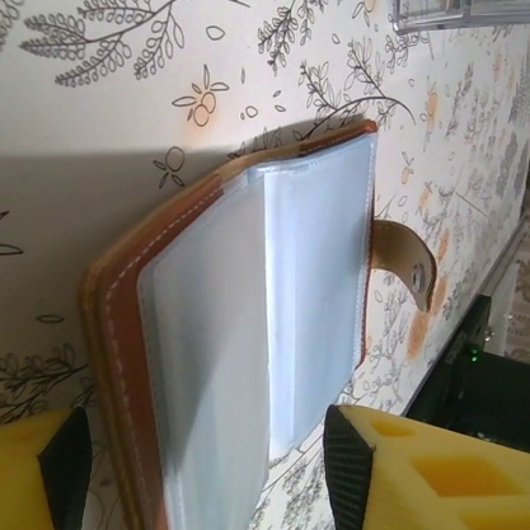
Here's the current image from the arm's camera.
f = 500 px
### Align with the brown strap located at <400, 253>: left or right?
right

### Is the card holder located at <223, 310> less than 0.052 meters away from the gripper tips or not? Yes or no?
yes

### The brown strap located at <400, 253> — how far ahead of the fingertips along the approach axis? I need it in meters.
roughly 0.095 meters

